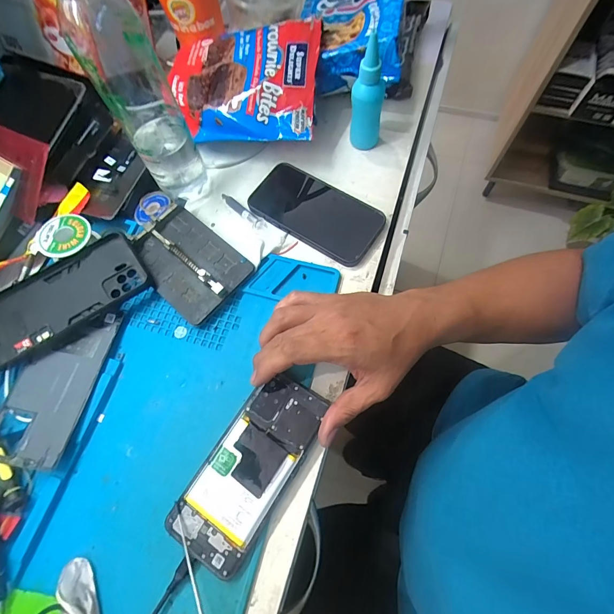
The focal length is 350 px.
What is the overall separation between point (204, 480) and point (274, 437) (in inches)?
2.71

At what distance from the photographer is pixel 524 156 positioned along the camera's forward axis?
106.4 centimetres

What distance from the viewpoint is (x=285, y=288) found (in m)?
0.366

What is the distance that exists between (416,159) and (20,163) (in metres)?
0.457

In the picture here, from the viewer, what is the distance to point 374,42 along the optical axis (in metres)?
0.337

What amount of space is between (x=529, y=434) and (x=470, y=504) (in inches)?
2.97

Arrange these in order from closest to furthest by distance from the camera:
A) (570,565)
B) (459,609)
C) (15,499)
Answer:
(570,565), (459,609), (15,499)

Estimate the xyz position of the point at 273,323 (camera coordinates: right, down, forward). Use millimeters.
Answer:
(-30, 15, 310)

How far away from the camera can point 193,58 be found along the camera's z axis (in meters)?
0.448

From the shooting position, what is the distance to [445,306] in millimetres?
322

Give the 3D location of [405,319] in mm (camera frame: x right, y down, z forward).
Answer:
(86, 11, 306)

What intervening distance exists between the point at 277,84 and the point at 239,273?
22.9 cm

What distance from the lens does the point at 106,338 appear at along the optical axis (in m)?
0.353

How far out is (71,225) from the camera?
0.375 meters

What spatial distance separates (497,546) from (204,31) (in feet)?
2.124

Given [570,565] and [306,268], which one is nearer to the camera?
[570,565]

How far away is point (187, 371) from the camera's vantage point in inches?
13.49

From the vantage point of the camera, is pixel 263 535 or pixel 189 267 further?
pixel 189 267

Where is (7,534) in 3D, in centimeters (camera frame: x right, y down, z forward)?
(-25.0, 19.0, 29.0)

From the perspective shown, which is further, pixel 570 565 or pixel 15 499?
pixel 15 499

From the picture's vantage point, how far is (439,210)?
1376 millimetres

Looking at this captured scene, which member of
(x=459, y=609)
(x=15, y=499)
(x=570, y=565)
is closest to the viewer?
(x=570, y=565)

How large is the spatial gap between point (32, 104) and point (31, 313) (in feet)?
1.079
